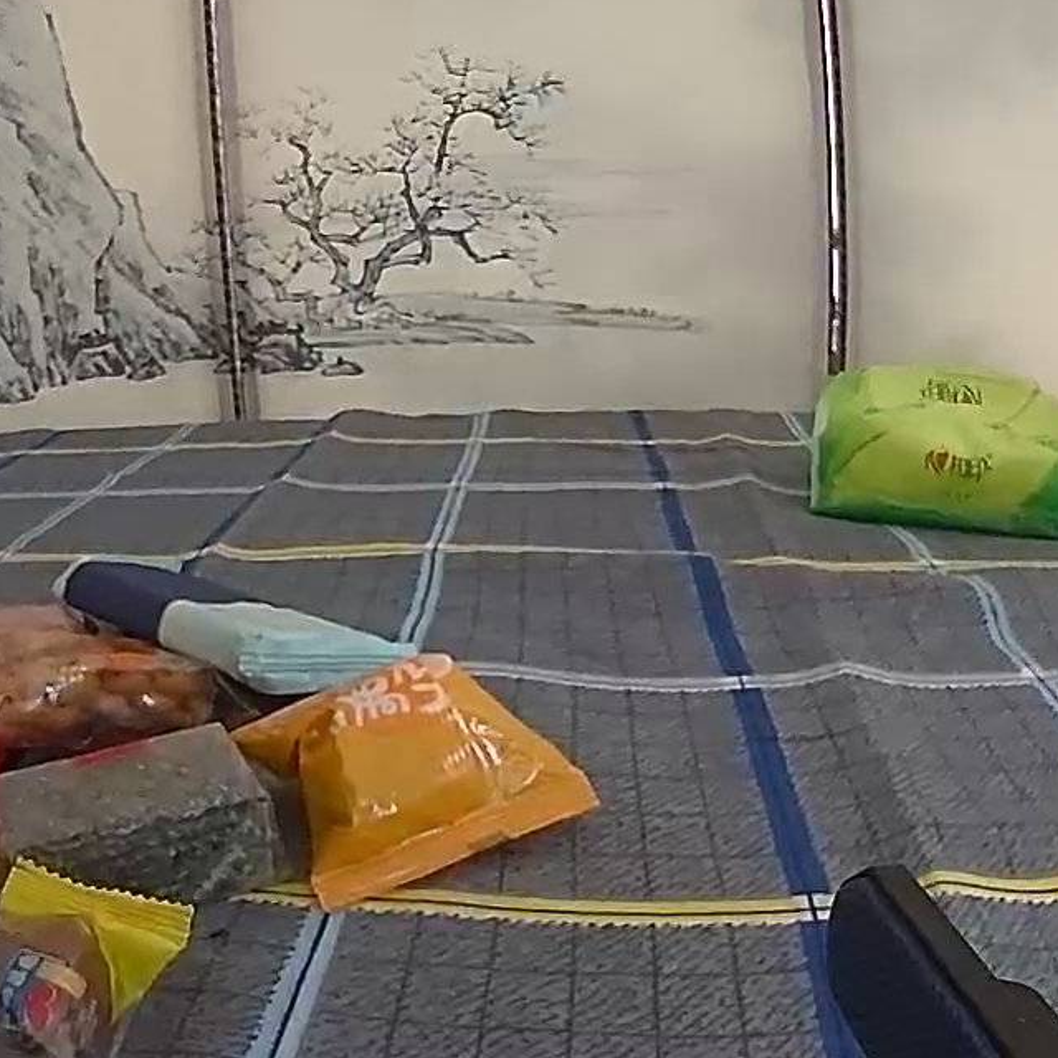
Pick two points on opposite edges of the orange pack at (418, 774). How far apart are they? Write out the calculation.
True size ≈ 4.7 cm
Endpoints: (378, 673), (454, 864)
Apparent size = √((454 − 378)² + (864 − 673)²) = 206 px
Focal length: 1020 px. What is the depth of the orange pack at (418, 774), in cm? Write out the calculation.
Distance from the camera = focal length × true size ÷ apparent size = 1020 × 4.7 ÷ 206 = 23.3 cm
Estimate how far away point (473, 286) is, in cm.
79.6
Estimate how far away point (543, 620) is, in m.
0.36
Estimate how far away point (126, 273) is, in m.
0.83
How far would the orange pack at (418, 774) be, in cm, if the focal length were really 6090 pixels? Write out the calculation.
Distance from the camera = focal length × true size ÷ apparent size = 6090 × 4.7 ÷ 206 = 138.9 cm
